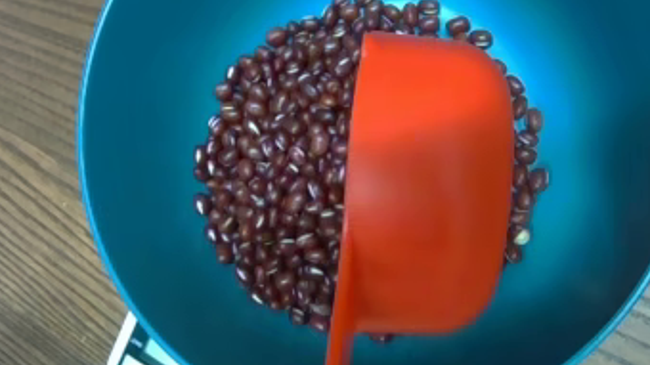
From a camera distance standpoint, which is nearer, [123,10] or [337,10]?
[123,10]

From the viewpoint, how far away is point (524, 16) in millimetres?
208

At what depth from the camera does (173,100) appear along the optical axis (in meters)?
0.218

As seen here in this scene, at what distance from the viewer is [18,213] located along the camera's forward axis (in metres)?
0.310

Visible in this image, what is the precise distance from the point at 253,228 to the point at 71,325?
0.450 feet

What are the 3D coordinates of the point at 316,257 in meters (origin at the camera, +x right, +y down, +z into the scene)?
(-0.003, 0.025, 0.208)

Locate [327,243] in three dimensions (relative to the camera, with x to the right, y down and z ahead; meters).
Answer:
(0.001, 0.021, 0.209)

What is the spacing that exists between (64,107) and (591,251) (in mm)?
249

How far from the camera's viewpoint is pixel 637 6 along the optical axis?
160 mm

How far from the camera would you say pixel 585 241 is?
0.605 ft

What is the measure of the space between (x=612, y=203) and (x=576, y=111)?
38 mm

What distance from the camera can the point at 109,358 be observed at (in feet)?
0.890

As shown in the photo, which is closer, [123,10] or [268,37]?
[123,10]

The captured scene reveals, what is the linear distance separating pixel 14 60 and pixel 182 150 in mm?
149

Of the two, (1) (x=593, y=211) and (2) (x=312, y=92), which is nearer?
(1) (x=593, y=211)

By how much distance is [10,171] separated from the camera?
313mm

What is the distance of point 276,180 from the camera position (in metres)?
0.215

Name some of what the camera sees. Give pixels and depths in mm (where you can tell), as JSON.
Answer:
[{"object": "scoop", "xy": [423, 184]}, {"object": "bowl", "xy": [125, 184], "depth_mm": 197}]
